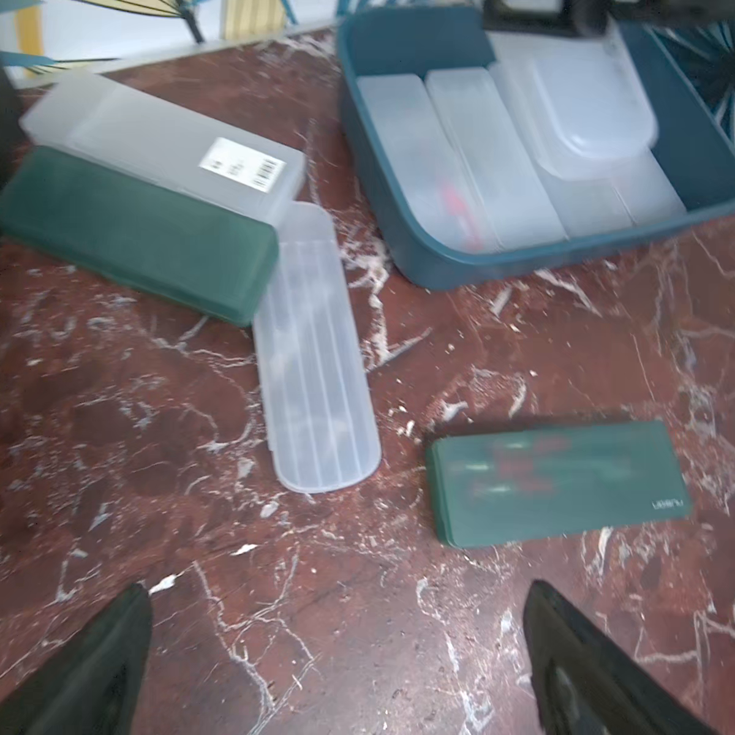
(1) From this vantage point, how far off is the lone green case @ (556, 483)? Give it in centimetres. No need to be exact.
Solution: 30 cm.
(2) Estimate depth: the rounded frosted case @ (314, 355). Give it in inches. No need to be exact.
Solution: 12 in.
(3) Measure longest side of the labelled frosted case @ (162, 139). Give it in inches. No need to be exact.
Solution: 9 in.
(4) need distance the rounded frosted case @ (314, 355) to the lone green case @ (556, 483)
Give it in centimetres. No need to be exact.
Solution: 20 cm.
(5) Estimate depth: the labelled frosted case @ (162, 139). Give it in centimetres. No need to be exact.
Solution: 33 cm.
